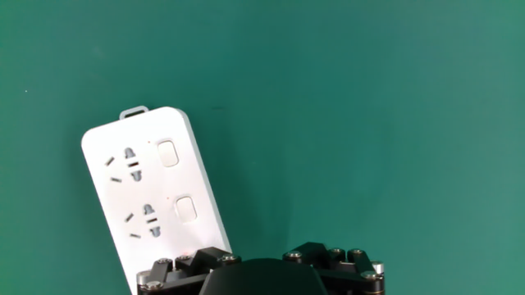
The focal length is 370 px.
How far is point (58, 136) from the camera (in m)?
0.286
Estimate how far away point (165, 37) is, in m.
0.286
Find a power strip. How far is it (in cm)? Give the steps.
Location: (141, 150)
Opposite edges: (104, 211), (206, 176)
Size in pixels = sqrt((206 - 104)^2 + (211 - 176)^2) = 108 px
Physical size: about 7.5 cm
Distance from the camera = focal length * physical size / size in pixels = 370 * 7.5 / 108 = 25.7 cm
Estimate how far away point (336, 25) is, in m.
0.291
